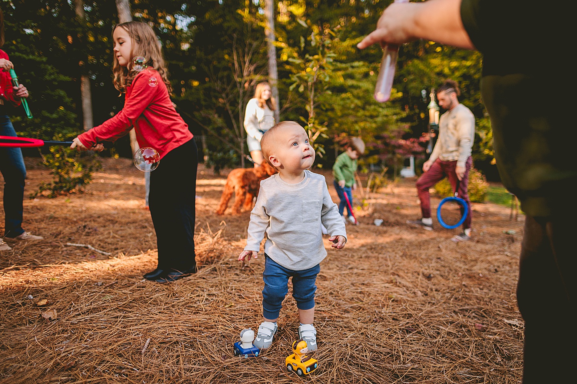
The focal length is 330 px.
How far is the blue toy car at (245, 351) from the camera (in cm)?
193.7
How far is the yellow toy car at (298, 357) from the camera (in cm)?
181.7
